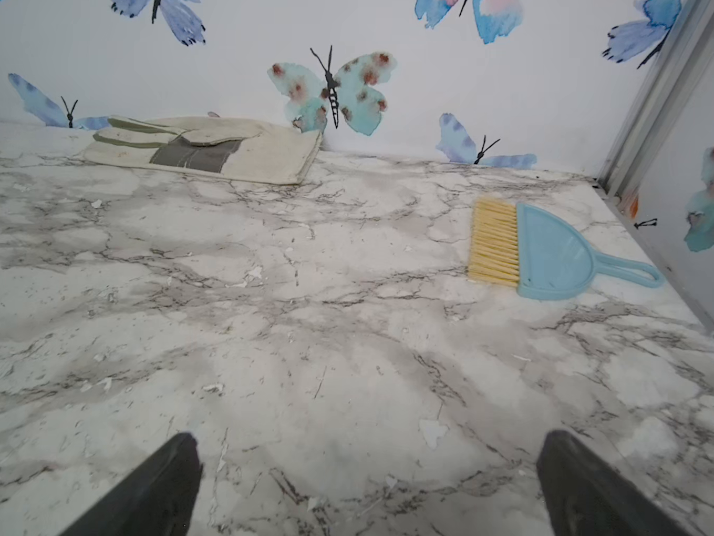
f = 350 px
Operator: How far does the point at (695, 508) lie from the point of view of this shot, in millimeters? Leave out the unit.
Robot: 176
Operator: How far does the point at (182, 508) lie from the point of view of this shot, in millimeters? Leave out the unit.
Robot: 94
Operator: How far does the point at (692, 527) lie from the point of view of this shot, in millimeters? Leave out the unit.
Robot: 171
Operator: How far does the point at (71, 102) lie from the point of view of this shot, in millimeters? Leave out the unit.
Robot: 464
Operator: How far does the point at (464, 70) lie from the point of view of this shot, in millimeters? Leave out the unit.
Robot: 403
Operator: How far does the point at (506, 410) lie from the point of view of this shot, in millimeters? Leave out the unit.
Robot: 208
